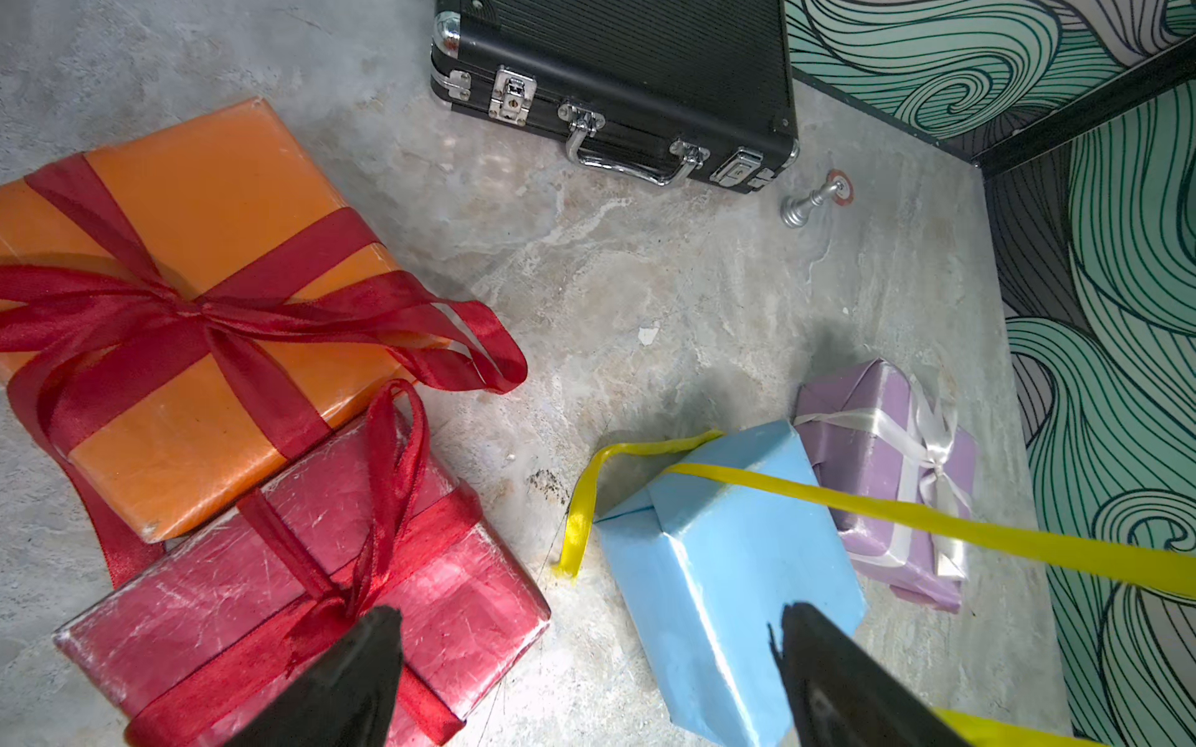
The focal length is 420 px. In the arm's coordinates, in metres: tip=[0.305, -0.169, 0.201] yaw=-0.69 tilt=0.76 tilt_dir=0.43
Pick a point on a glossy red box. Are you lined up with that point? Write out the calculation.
Glossy red box: at (453, 583)
Going straight down, the gripper lands at: (495, 542)
Gap right in the image ≈ -0.018 m
Gap up in the image ≈ -0.016 m
Image right, in the arm's axes = (cos(yaw), sin(yaw)) = (cos(-0.69), sin(-0.69)) = (0.771, -0.637)
Image up, in the arm's axes = (-sin(yaw), cos(yaw)) = (0.637, 0.771)
Move = gap right × image right + gap up × image up = -0.018 × (0.771, -0.637) + (-0.016) × (0.637, 0.771) = (-0.024, -0.001) m
Goal = tip + move = (0.305, -0.169) + (-0.024, -0.001) = (0.281, -0.170) m
Distance to move = √((-0.024)² + (-0.001)²) = 0.024 m
Lined up (within 0.02 m)? 0.024 ≥ 0.02, so no
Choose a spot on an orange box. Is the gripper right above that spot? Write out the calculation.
Orange box: at (215, 169)
Going straight down, the gripper lands at: (495, 542)
Gap right in the image ≈ -0.127 m
Gap up in the image ≈ 0.153 m
Image right, in the arm's axes = (cos(yaw), sin(yaw)) = (cos(-0.69), sin(-0.69)) = (0.771, -0.637)
Image up, in the arm's axes = (-sin(yaw), cos(yaw)) = (0.637, 0.771)
Move = gap right × image right + gap up × image up = -0.127 × (0.771, -0.637) + 0.153 × (0.637, 0.771) = (0.000, 0.199) m
Goal = tip + move = (0.305, -0.169) + (0.000, 0.199) = (0.305, 0.030) m
Distance to move = √(0.000² + 0.199²) = 0.199 m
Lined up (within 0.02 m)? 0.199 ≥ 0.02, so no
